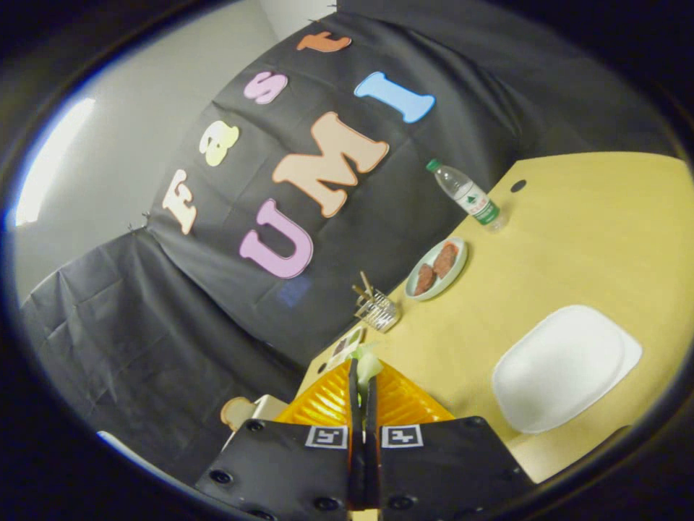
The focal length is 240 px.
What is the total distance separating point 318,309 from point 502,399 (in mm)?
863

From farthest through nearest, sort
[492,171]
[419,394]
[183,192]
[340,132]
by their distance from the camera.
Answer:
[183,192] → [340,132] → [492,171] → [419,394]

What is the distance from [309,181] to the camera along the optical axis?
0.840 meters

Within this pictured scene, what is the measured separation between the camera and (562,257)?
23.9 cm

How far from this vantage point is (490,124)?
1.990 ft

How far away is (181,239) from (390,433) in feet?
4.347

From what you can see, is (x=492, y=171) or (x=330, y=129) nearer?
(x=492, y=171)

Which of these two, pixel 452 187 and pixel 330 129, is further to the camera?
pixel 330 129

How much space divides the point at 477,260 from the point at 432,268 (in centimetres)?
16.0

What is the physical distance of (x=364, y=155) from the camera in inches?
30.50

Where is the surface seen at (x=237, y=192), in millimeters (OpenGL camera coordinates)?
(-473, 332, -903)

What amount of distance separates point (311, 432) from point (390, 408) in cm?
4.0

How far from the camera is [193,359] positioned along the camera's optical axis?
0.743 metres

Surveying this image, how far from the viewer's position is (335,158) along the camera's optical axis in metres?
0.796

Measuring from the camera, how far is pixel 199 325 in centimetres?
88.7

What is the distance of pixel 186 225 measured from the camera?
100.3 centimetres

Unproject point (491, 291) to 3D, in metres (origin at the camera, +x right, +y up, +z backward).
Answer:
(0.249, -0.059, -0.352)

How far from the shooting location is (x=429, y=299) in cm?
53.2

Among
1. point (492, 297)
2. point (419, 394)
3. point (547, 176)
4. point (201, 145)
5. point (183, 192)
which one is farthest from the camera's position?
point (183, 192)

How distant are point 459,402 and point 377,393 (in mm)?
227

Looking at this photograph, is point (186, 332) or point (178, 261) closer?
point (186, 332)

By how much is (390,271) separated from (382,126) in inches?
24.76

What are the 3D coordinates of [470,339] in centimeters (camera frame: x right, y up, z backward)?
(19.0, -14.0, -31.5)
